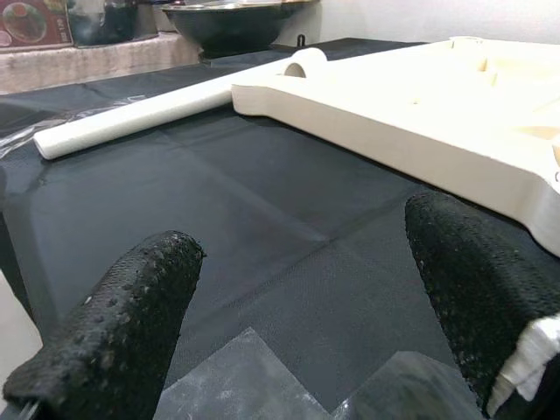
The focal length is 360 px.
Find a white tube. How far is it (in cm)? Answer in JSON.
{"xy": [55, 142], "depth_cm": 32.3}
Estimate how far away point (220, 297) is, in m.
0.177
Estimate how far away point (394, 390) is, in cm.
13.4
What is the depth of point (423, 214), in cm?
9.0
